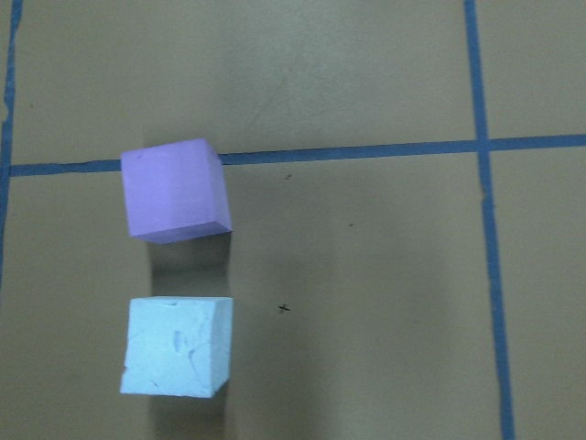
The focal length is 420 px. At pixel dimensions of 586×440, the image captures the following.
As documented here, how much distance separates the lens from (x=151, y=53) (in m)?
0.372

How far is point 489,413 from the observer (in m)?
0.323

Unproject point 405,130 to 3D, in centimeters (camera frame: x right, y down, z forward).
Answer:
(9.4, -7.4, 35.7)

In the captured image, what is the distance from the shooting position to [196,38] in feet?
1.225

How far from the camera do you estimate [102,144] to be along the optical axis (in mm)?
362

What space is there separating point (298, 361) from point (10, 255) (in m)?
0.253

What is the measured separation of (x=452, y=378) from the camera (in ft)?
1.075

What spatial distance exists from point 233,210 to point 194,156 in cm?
6.8

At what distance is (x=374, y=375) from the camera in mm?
330

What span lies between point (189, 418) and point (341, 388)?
12.0 cm

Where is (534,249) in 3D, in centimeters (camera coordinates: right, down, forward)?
(19.3, 2.5, 34.0)

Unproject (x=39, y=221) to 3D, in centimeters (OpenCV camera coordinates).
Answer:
(-21.3, 0.2, 35.4)

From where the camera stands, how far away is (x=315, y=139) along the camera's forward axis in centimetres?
35.8

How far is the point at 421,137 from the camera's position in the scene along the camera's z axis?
14.00 inches

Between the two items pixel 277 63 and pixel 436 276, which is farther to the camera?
pixel 277 63

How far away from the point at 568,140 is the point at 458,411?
0.779ft

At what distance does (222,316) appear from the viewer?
305 mm

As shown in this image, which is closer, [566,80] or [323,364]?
[323,364]

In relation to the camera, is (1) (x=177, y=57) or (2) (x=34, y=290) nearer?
(2) (x=34, y=290)

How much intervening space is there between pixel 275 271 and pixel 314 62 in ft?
0.600

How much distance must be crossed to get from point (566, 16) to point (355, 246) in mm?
274
